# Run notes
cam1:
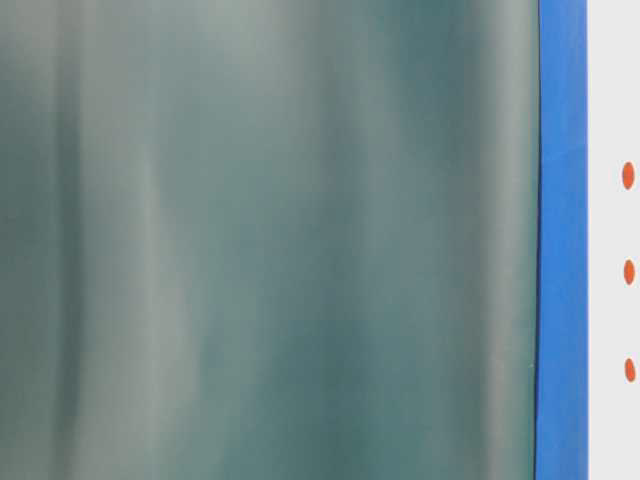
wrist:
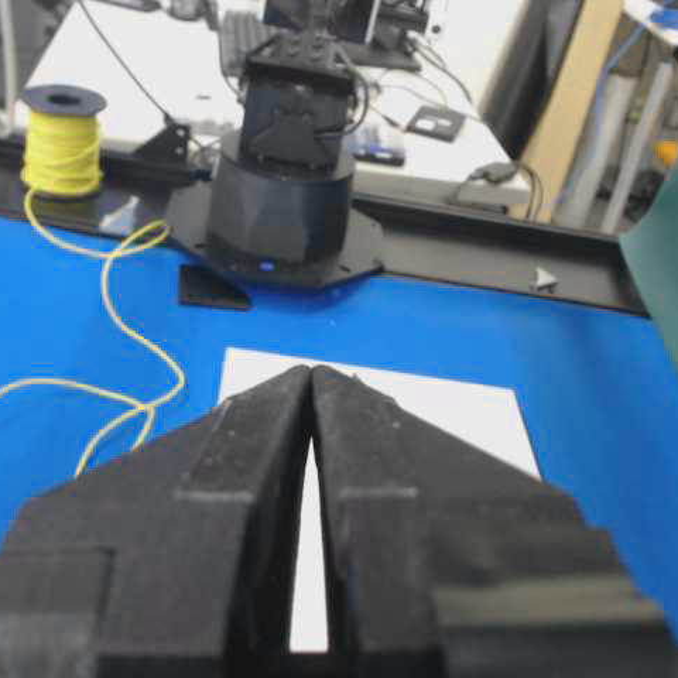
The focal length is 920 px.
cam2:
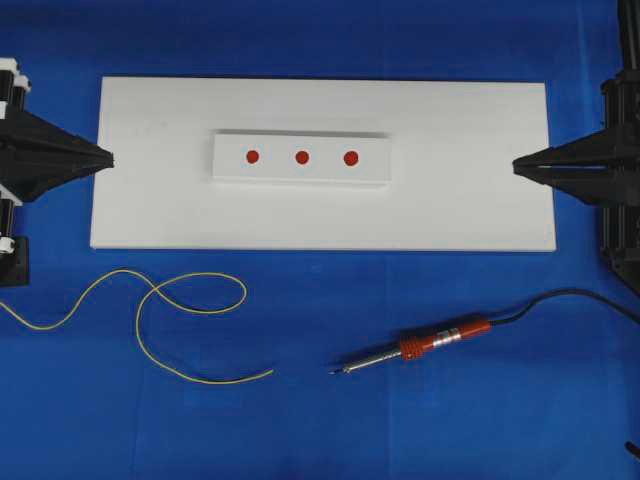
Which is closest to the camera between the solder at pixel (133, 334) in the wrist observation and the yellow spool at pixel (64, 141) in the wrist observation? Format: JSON {"answer": "solder"}
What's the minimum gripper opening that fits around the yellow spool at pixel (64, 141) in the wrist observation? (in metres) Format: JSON {"answer_m": 0.065}
